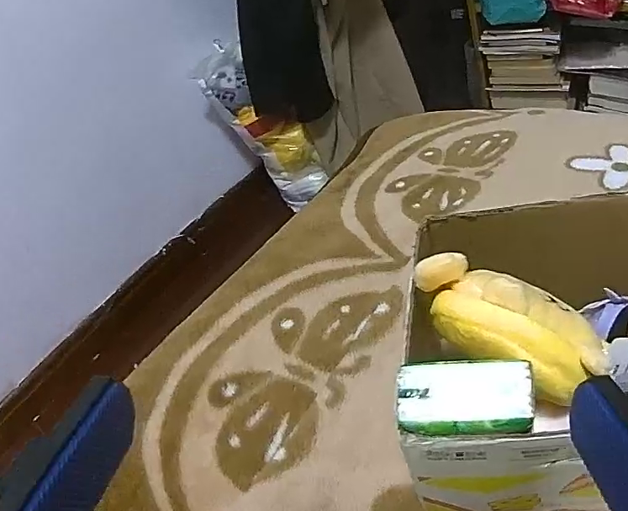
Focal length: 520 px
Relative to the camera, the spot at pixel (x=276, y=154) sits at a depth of 126.8cm.
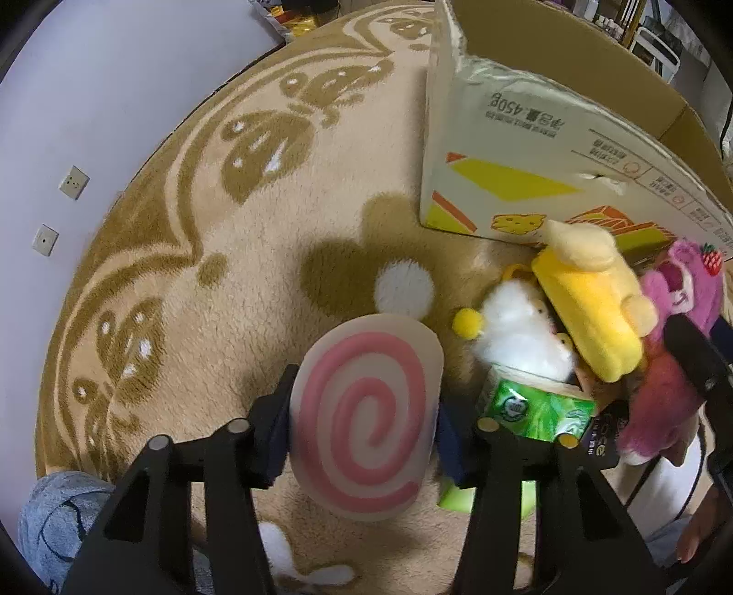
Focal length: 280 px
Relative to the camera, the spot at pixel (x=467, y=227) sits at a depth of 14.4cm.
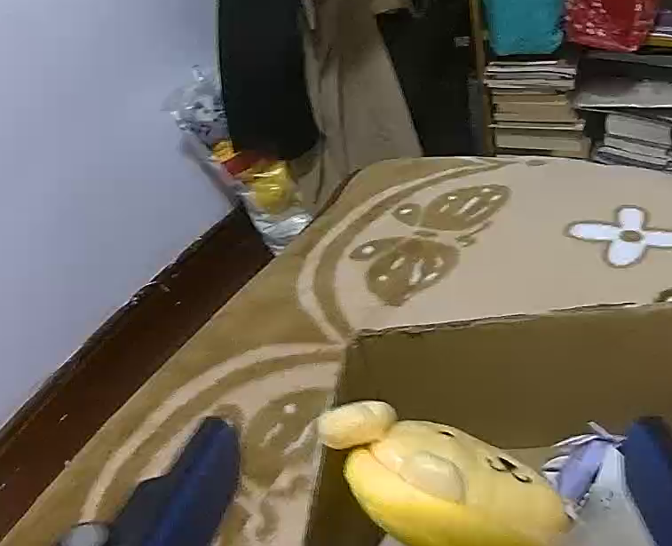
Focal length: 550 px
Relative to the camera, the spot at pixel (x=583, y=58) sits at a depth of 101.2cm.
